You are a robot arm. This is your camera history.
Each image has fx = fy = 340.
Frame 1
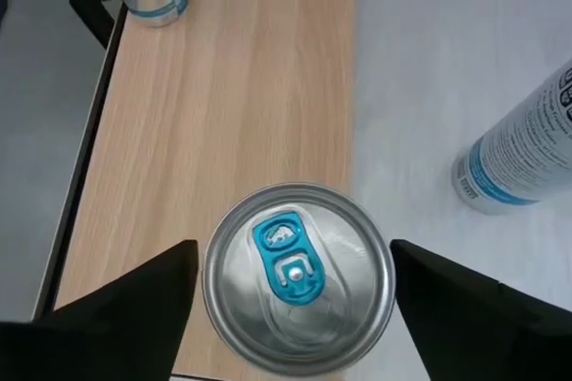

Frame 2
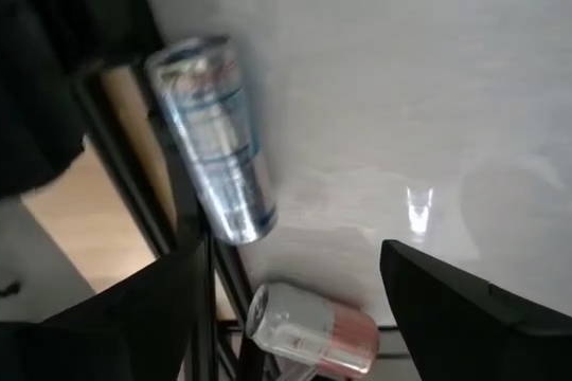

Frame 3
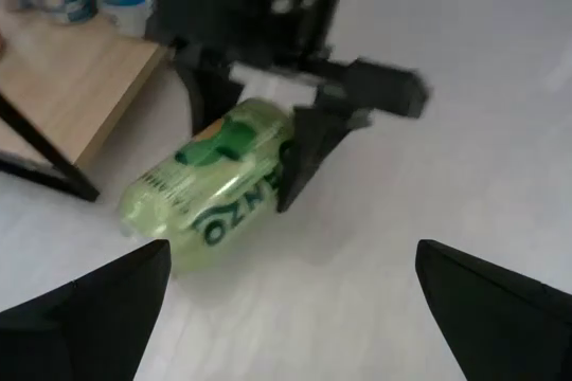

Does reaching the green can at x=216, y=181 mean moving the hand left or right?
left
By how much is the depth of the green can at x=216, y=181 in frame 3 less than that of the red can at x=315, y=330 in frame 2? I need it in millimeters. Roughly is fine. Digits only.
122
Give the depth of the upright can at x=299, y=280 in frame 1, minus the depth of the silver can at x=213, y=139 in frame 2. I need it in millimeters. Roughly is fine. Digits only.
-104
